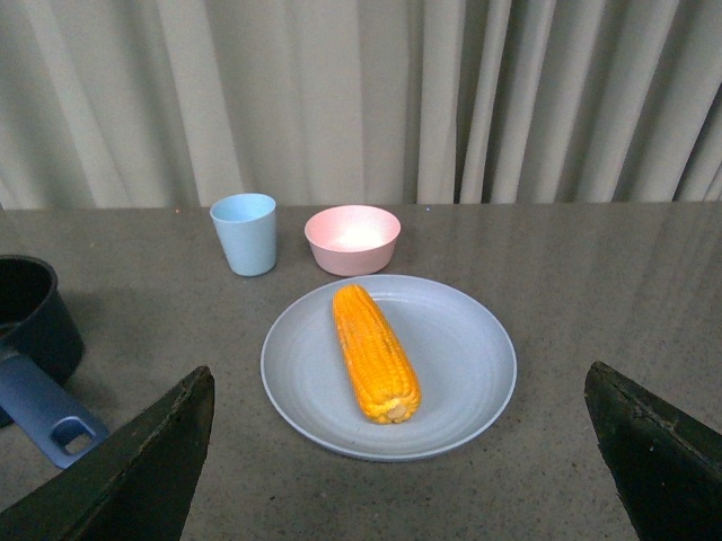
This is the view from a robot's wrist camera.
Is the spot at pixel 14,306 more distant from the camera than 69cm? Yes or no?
No.
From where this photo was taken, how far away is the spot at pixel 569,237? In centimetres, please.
Approximately 64.1cm.
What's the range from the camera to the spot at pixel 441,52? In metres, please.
0.601m.
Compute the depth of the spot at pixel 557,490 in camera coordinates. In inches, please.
Depth: 12.6in.
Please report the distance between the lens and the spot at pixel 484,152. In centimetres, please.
68.7cm from the camera.
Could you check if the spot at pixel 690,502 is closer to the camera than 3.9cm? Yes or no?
No.
